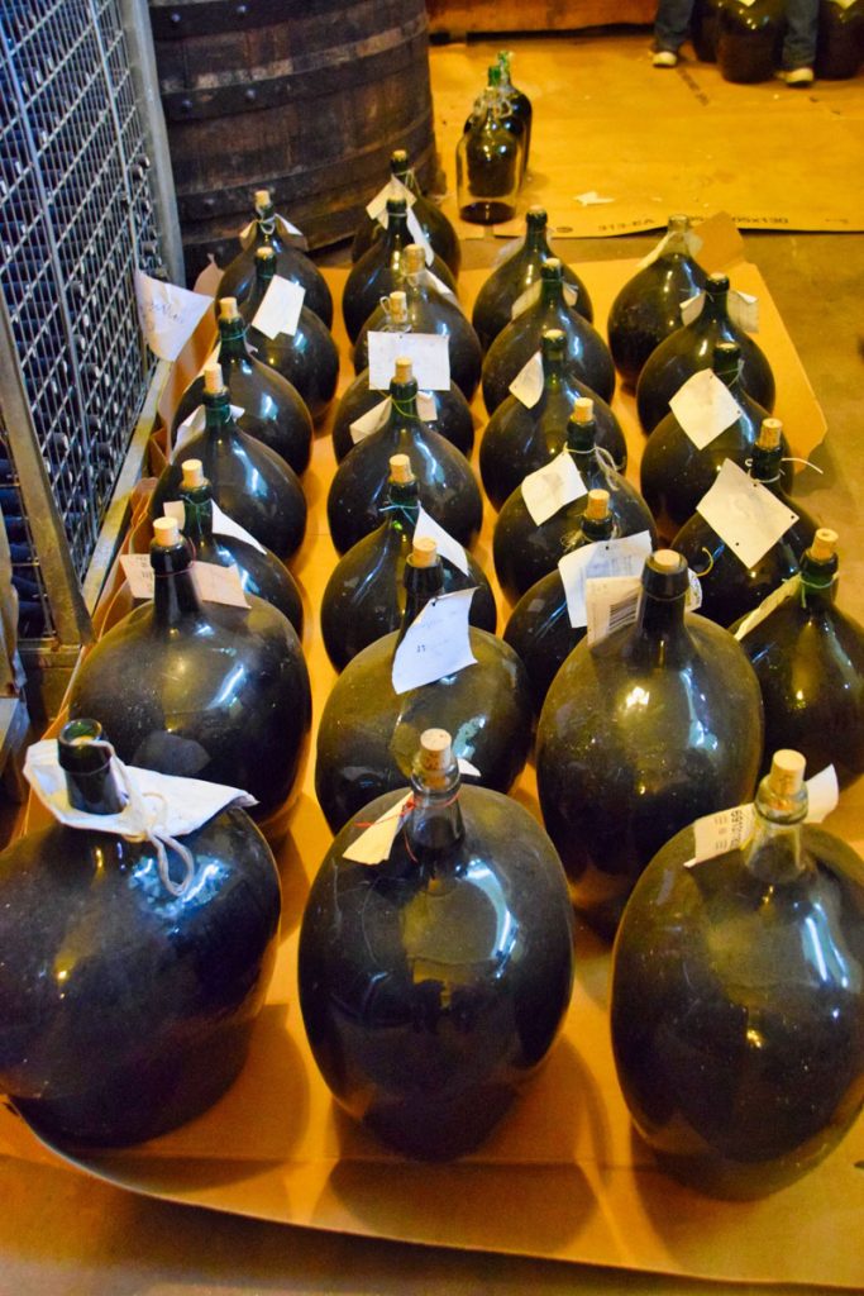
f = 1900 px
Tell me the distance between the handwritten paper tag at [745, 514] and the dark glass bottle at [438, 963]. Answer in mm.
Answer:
Around 978 millimetres.
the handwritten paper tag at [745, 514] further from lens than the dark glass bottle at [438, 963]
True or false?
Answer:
True.
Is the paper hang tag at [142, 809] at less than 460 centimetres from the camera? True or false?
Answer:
True.
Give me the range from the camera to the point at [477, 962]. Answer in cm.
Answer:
Around 203.8 centimetres.
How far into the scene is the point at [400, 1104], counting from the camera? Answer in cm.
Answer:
Around 209.8 centimetres.
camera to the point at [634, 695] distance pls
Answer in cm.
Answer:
Around 231.5 centimetres.
